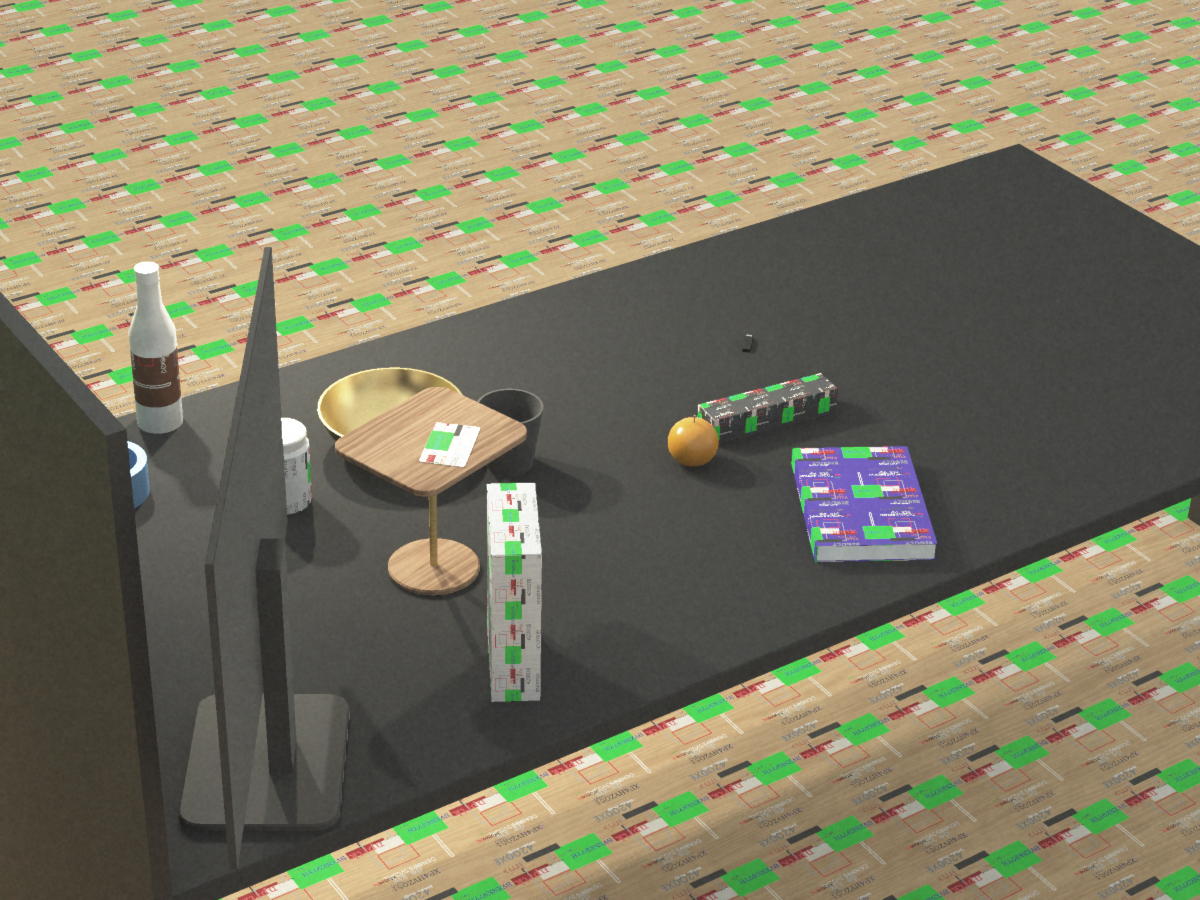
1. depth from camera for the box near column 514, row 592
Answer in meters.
2.69 metres
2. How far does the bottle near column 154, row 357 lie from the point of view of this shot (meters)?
3.15 metres
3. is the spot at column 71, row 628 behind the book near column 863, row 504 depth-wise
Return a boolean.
false
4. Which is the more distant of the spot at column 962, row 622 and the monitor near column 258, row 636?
the spot at column 962, row 622
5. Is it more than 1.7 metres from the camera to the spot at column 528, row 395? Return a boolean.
true
